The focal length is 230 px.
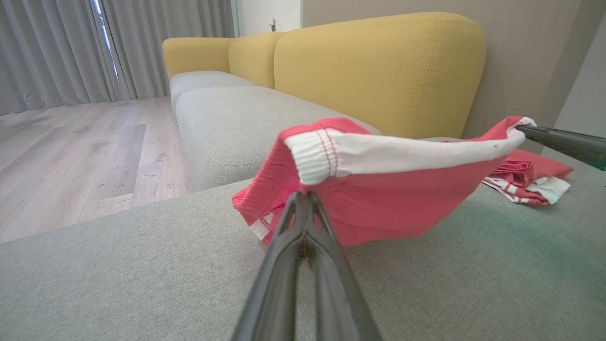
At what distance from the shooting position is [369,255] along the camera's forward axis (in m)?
0.223

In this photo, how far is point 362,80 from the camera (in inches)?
32.77

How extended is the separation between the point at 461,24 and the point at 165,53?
254.3 cm

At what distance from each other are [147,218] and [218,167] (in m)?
0.251

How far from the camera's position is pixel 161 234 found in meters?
0.254

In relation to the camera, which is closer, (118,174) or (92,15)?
(118,174)

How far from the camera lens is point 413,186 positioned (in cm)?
13.9

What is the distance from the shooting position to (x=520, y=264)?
0.219 meters

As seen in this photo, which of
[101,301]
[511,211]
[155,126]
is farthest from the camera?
[155,126]

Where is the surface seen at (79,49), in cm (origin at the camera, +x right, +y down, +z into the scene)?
(-247.3, -144.6, 240.5)

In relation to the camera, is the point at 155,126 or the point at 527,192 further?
the point at 155,126

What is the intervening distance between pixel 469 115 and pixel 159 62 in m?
3.363

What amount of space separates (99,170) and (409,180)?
5.062 feet

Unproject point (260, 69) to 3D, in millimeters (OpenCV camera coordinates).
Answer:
(-308, -796, 1651)

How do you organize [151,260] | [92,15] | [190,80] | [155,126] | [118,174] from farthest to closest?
[92,15], [155,126], [190,80], [118,174], [151,260]

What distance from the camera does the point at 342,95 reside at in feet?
3.104

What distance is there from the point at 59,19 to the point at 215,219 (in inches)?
141.55

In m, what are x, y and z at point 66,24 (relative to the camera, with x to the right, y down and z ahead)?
(-2.516, -1.655, 2.266)

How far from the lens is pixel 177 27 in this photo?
2.776 m

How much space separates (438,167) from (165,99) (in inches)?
132.39

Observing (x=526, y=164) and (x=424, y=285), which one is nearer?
(x=424, y=285)

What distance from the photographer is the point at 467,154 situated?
129mm

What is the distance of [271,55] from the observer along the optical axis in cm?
149.8
